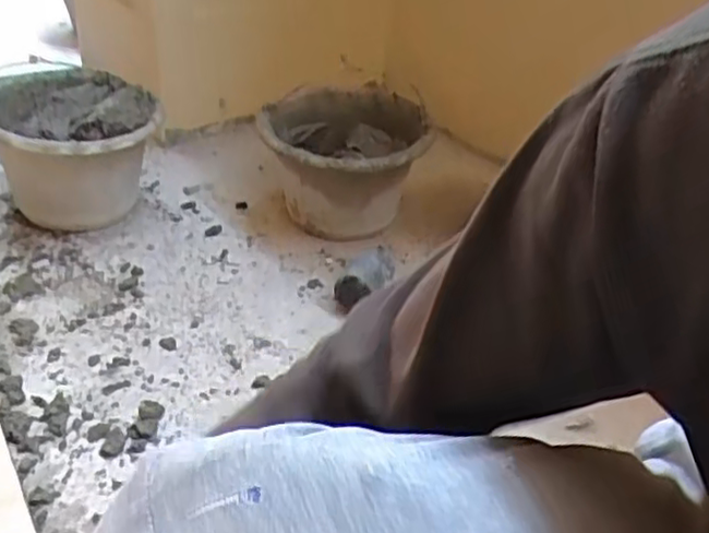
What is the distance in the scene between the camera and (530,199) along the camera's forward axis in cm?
27.5

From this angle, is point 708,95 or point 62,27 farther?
point 62,27

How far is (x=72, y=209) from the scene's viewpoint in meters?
1.023

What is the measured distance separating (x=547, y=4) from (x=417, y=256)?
2.275ft

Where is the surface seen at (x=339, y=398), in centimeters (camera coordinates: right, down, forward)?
(-0.8, 7.1, 39.7)

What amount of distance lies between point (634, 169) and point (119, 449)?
62.6 cm

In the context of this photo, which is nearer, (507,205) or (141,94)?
(507,205)

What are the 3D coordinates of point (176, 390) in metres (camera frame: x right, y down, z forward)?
(-0.196, 0.136, 0.805)

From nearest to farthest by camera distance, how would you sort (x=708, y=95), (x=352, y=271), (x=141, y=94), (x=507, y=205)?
1. (x=708, y=95)
2. (x=507, y=205)
3. (x=352, y=271)
4. (x=141, y=94)

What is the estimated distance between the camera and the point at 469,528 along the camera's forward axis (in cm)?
23.2

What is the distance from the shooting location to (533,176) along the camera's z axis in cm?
27.4

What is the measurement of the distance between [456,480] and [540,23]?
22.8 centimetres

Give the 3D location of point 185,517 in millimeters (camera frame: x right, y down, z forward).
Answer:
(-47, 70, 206)

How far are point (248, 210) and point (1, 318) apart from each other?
39.1 cm

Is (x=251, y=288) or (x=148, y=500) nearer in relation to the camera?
(x=148, y=500)

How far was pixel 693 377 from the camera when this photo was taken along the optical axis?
0.825 feet

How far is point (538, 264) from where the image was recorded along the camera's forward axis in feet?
0.904

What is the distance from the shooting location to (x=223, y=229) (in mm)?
1079

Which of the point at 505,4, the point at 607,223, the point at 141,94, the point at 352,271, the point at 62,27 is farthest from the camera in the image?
the point at 62,27

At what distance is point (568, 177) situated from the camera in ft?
0.819

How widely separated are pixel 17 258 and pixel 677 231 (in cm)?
94.2

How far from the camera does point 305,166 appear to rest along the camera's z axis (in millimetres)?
974

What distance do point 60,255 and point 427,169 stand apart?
52.5cm
